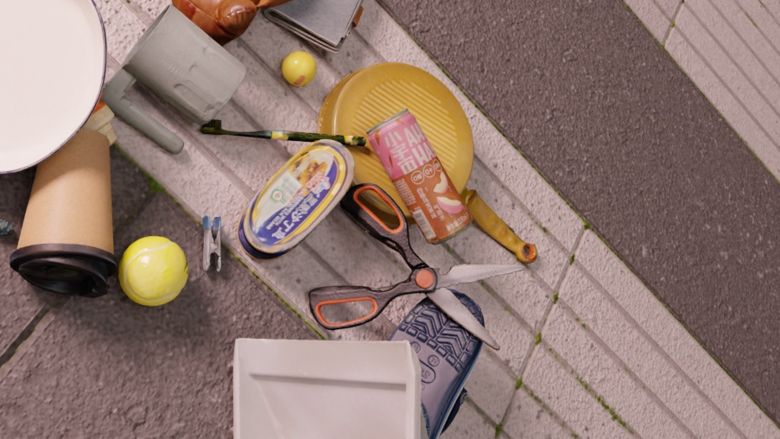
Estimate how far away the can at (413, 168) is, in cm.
87.9
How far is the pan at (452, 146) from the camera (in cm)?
97.3
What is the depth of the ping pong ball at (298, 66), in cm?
91.3
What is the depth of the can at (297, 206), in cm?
83.7
